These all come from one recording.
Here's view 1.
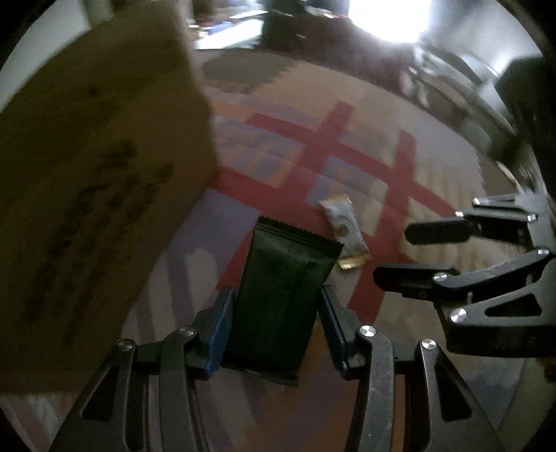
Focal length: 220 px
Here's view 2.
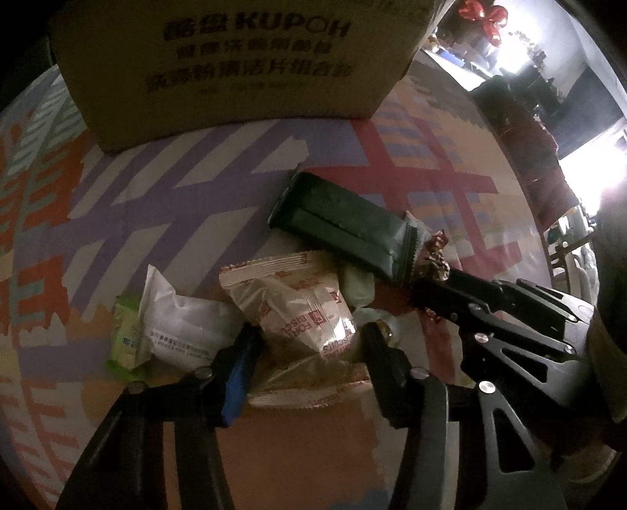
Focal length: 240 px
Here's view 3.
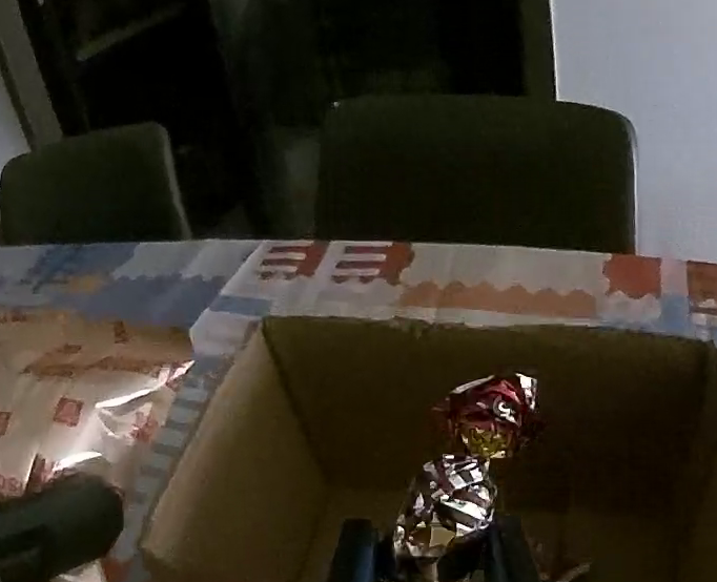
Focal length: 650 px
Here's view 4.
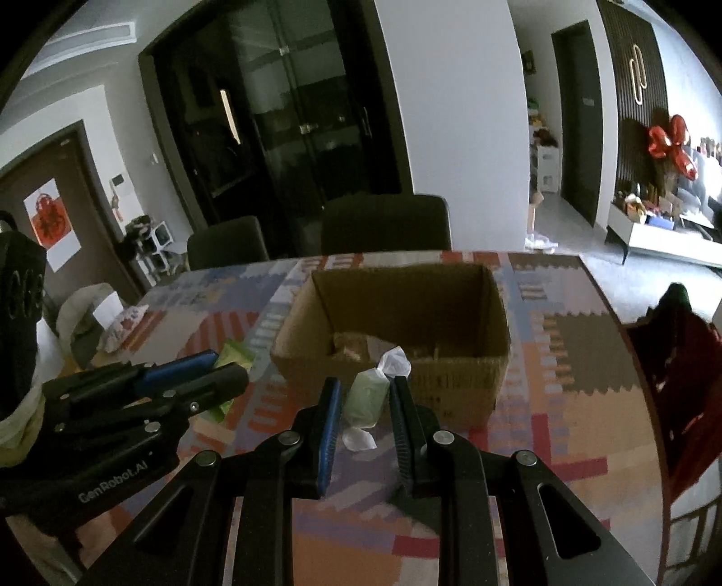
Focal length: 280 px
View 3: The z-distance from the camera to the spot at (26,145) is 185.4 cm.
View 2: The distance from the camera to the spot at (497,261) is 19.1 cm.
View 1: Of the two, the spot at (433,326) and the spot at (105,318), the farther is the spot at (433,326).
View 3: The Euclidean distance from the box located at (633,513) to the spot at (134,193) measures 77.0 cm.
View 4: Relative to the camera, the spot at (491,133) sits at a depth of 98.2 cm.
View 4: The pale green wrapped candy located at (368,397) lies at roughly 11.4 cm from the camera.
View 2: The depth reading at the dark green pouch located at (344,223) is 13.6 cm.
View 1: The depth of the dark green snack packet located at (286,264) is 12.0 cm.
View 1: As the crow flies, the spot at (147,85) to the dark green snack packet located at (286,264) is 12.4 cm.
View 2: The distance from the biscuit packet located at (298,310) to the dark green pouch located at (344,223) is 6.1 cm.
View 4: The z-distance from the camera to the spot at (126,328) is 64.3 cm.
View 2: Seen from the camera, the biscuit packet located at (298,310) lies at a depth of 10.2 cm.
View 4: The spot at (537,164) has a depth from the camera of 249.6 cm.
